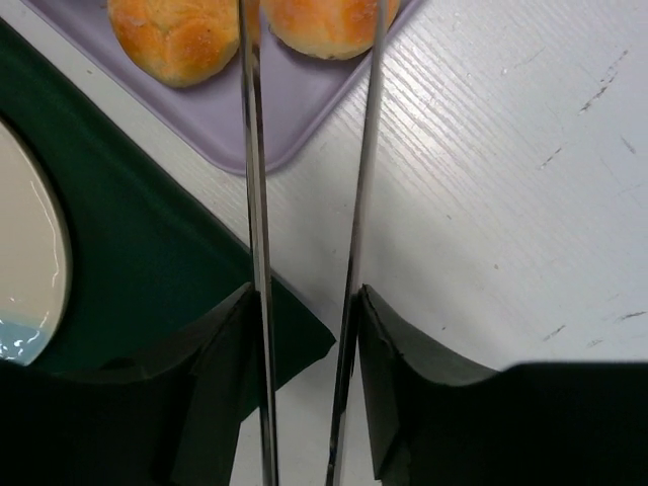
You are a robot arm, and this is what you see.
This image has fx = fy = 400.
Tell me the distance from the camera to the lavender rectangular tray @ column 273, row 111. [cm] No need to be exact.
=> About 22cm from the camera.
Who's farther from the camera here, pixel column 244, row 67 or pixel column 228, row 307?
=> Pixel column 244, row 67, I'd say.
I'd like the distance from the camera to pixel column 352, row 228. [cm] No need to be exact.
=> Around 23cm.
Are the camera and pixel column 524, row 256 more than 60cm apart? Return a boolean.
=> false
